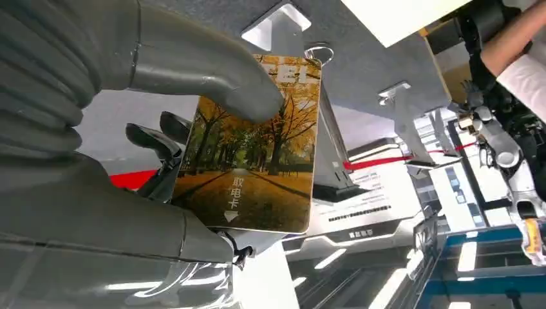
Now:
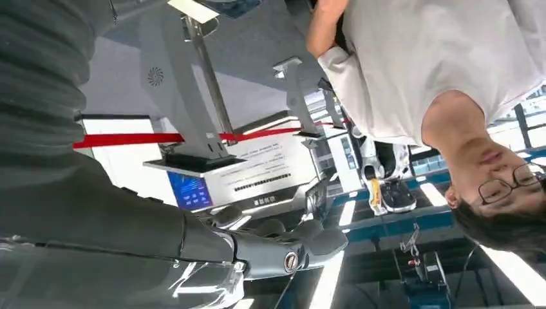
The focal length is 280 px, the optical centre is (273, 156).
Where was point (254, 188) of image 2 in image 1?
[349, 220]
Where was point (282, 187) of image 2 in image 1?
[381, 219]
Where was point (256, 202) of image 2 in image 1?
[352, 235]
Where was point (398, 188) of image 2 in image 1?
out of view
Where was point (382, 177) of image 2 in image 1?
out of view
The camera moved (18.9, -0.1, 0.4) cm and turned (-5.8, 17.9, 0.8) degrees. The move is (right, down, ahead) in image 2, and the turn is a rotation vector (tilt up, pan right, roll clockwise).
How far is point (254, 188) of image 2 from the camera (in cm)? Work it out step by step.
In image 1: (349, 220)
Lens distortion: small
Corrected for the turn = (349, 220) rotated by (5.8, -17.9, -0.8) degrees = (260, 188)
Parallax in x = 260 − 254 = 6 px, too small to triangulate
Depth by eye ≈ 781.7 cm
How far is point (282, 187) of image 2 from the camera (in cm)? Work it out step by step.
In image 1: (381, 219)
Lens distortion: small
Corrected for the turn = (381, 219) rotated by (5.8, -17.9, -0.8) degrees = (288, 186)
Parallax in x = 288 − 282 = 6 px, too small to triangulate
Depth by eye ≈ 765.8 cm
